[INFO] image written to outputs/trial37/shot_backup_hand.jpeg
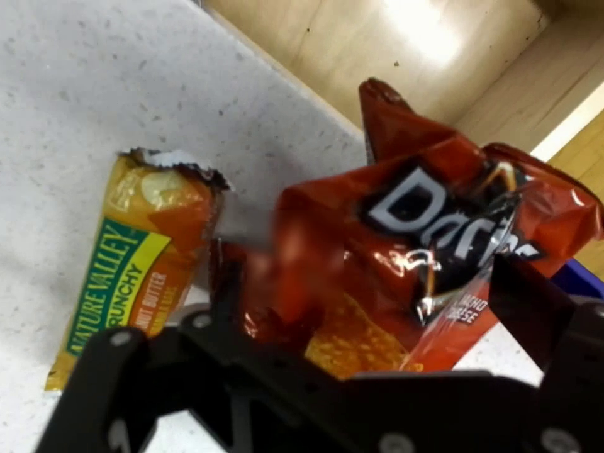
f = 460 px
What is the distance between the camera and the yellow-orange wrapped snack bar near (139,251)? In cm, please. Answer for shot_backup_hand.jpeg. 16.2 cm
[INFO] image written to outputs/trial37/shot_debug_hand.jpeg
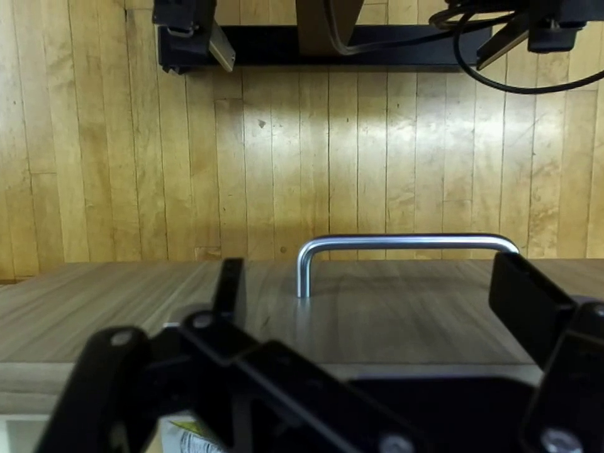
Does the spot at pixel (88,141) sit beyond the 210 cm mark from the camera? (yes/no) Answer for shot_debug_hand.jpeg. no
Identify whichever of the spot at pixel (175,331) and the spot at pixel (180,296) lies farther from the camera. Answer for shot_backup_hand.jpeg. the spot at pixel (180,296)
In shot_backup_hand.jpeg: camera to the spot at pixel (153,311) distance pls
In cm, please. 17.4 cm
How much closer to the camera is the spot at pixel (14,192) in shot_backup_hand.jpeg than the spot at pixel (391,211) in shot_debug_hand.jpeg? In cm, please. 78.3 cm
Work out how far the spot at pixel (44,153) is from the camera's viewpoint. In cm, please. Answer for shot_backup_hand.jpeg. 17.5 cm
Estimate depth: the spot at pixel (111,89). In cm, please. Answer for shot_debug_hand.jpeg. 91.8 cm
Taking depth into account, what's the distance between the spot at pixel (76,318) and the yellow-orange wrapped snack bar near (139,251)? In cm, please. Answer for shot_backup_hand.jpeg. 4.1 cm
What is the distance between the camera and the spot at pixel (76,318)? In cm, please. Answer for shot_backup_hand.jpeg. 17.3 cm
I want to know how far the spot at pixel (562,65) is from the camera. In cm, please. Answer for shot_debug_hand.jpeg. 91.9 cm
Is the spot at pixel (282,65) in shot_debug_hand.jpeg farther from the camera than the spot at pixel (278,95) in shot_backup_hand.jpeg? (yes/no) yes
